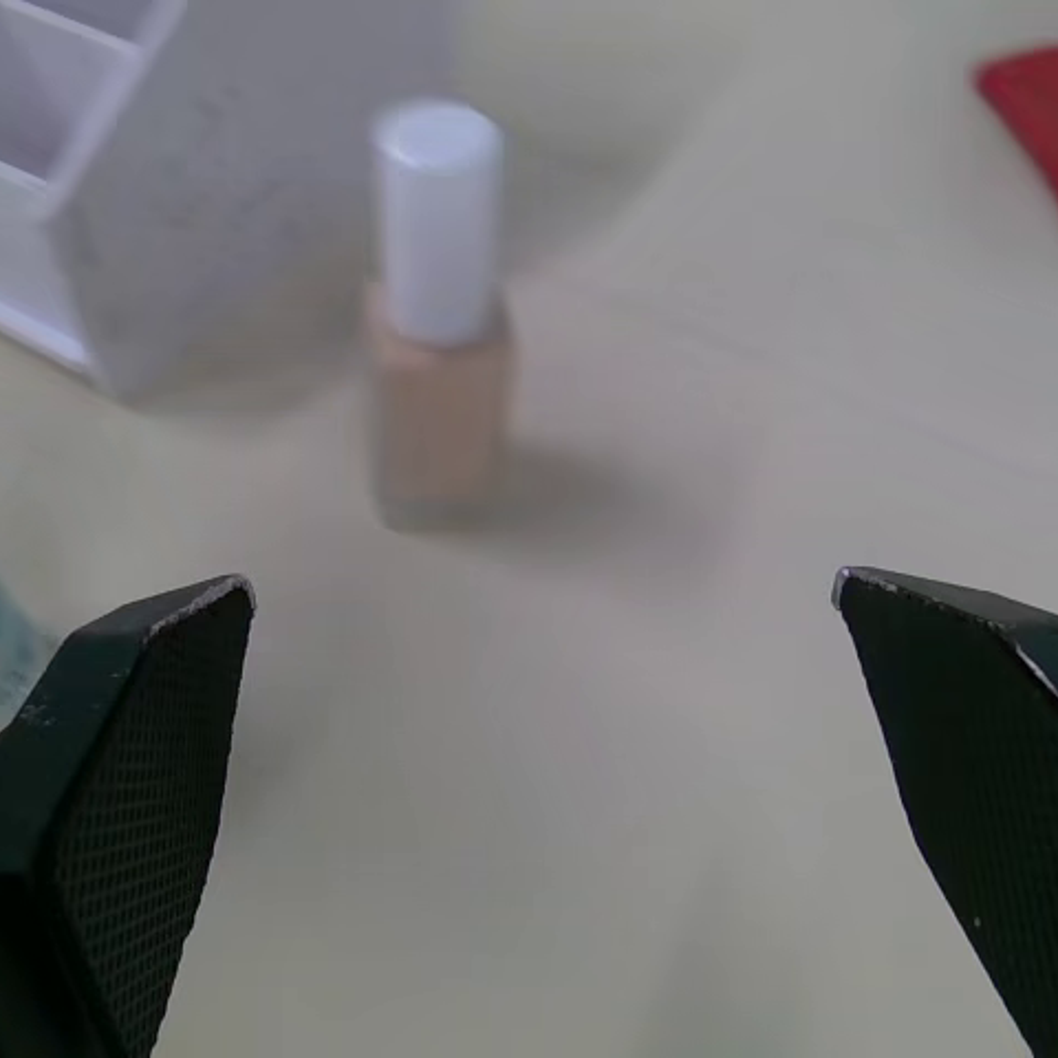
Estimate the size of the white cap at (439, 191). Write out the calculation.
Physical size: about 5.0 cm
Edges: (439, 100), (439, 344)
Apparent size = 344 - 100 = 244 px
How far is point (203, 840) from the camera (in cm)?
8.2
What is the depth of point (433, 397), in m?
0.203
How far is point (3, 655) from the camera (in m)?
0.187
